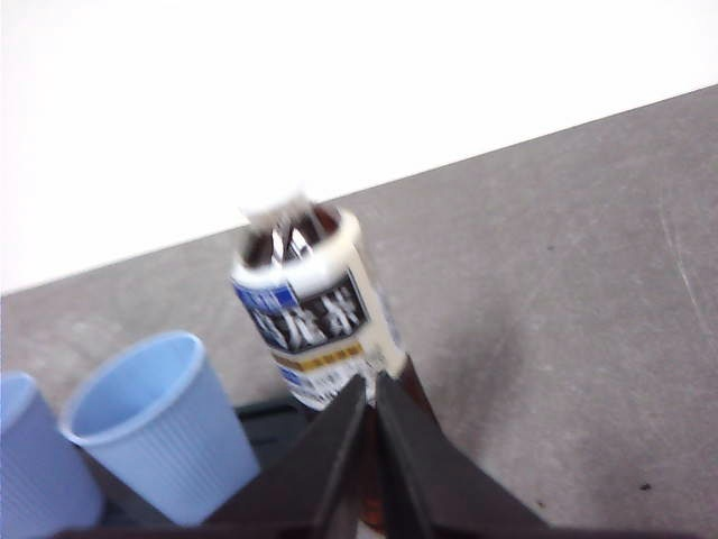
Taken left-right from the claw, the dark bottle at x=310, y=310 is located 2.5 cm to the left.
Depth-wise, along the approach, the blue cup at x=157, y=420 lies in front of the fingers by 11.0 cm.
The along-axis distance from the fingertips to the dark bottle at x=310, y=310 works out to 8.3 cm.
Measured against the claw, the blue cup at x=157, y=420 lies left.
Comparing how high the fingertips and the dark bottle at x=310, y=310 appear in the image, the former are lower.
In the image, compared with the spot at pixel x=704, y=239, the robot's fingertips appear lower.
